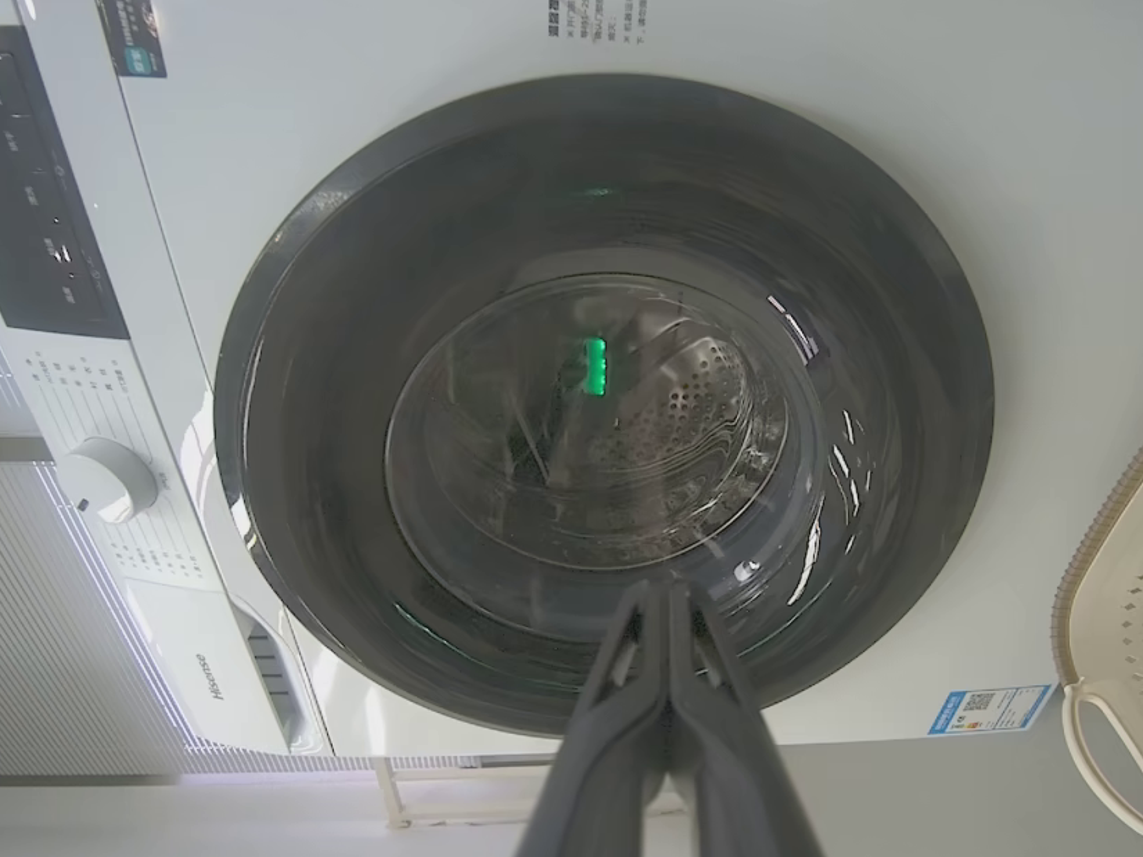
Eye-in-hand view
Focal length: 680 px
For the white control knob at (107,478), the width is 5 cm.
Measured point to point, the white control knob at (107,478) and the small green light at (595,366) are 31 cm apart.
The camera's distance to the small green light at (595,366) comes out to 45 cm.
